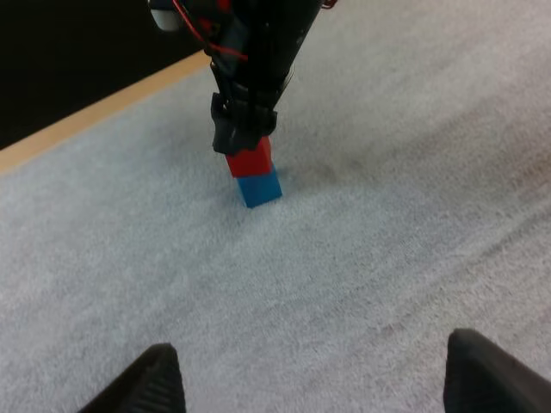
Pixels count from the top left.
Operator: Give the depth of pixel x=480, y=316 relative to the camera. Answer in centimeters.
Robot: 43.1 centimeters
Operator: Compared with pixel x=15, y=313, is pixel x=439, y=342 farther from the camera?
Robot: nope
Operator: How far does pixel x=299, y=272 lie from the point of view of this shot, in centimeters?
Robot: 48.5 centimeters
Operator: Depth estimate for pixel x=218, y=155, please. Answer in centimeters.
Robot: 60.2 centimeters
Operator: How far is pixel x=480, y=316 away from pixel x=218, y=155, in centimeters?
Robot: 32.9 centimeters
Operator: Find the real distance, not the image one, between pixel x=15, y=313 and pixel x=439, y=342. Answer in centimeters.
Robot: 39.1 centimeters
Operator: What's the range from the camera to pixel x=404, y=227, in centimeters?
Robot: 49.8 centimeters
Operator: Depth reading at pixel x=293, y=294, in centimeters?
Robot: 47.1 centimeters
